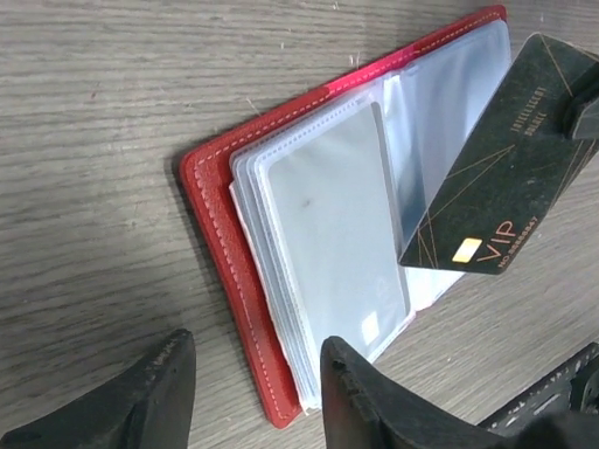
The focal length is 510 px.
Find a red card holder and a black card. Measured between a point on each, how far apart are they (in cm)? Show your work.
Red card holder: at (207, 175), depth ≈ 13.4 cm
Black card: at (520, 160), depth ≈ 17.0 cm
Difference in the image plane ≈ 10.3 cm
Depth difference = 17.0 − 13.4 = 3.6 cm
Straight-line distance = √(difference in the image plane² + depth difference²) = √(10.3² + 3.6²) = 10.9 cm
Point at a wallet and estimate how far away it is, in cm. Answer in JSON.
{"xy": [341, 160], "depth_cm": 15.5}
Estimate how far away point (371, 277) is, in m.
0.178
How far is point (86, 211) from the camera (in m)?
0.123
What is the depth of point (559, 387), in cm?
36.8
